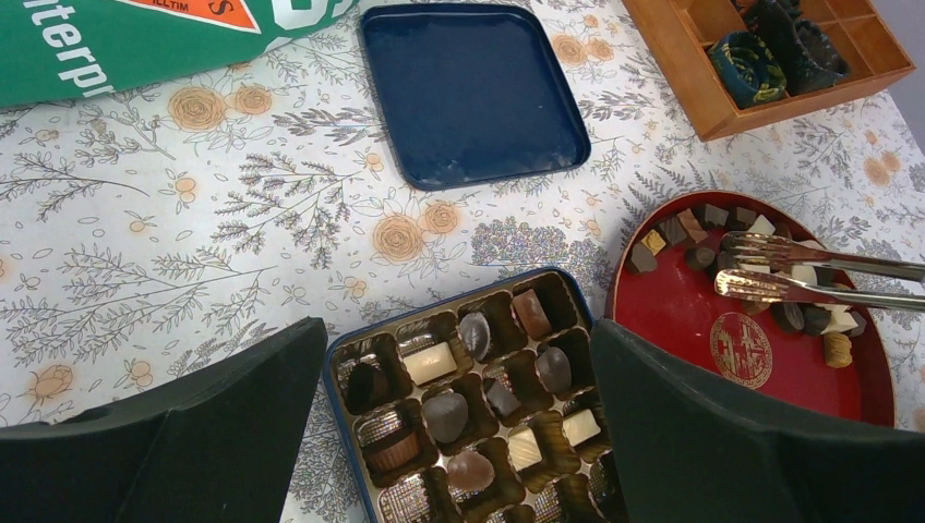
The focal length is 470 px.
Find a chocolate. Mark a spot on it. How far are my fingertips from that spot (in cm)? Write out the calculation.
Where the fingertips would meet: at (457, 325), depth ≈ 14.9 cm
Chocolate: at (444, 409), depth ≈ 31.3 cm
Ahead = object depth - fingertip depth = 31.3 - 14.9 = 16.4 cm
Right of the fingertips ≈ -1.1 cm
Down from the fingertips ≈ 7.6 cm
Total distance = √(ahead² + right² + down²) = √(16.4² + (-1.1)² + 7.6²) = 18.1 cm
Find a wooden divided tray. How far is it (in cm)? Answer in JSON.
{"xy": [682, 26], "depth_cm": 48.3}
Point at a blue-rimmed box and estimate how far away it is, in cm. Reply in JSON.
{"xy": [560, 487], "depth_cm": 33.2}
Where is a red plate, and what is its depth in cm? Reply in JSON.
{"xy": [665, 304], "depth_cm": 41.8}
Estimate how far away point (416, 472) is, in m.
0.280
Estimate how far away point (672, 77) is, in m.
0.514
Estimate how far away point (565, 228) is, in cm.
41.7
